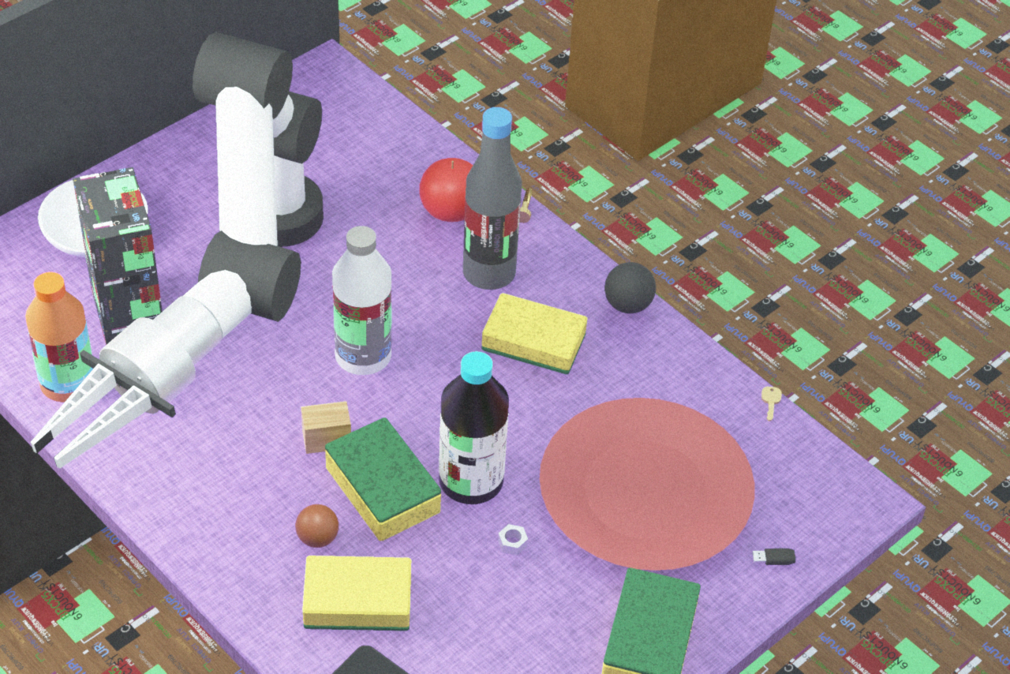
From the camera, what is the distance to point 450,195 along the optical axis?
87.13 inches

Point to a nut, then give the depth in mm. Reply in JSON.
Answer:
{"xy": [514, 533], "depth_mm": 1971}

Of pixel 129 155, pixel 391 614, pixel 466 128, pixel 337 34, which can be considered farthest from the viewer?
pixel 466 128

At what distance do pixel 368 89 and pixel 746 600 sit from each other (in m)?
0.84

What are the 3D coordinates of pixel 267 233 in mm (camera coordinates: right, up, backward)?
(-233, 102, -1938)

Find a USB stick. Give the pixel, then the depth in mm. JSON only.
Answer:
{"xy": [775, 556], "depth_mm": 1961}

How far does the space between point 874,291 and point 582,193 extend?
49.8 centimetres

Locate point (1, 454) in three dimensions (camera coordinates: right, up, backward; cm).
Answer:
(-63.7, -14.8, -249.5)

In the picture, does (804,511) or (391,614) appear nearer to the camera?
(391,614)

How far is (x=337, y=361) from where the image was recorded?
211.6cm

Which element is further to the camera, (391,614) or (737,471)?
(737,471)

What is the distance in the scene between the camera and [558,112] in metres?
3.36

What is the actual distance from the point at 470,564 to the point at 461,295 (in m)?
0.36

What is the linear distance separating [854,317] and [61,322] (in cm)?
147.5

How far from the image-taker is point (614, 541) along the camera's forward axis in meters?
1.97

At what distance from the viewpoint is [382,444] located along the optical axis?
78.63 inches

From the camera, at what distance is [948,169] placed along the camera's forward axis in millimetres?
3309

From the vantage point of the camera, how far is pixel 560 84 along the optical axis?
3.41 metres

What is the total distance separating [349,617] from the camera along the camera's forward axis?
1.88 metres
